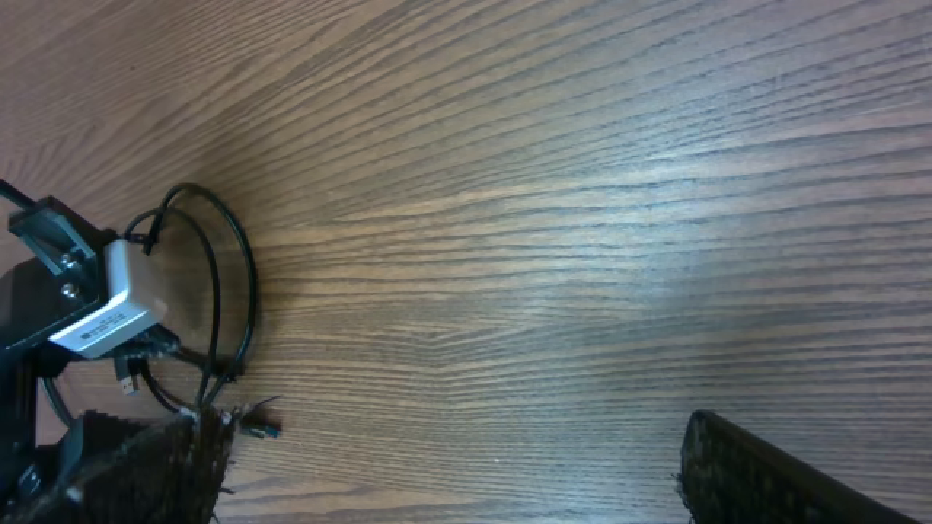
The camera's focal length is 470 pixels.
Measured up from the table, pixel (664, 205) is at 0.000 m.
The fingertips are 0.144 m off the table.
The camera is 0.229 m above the table.
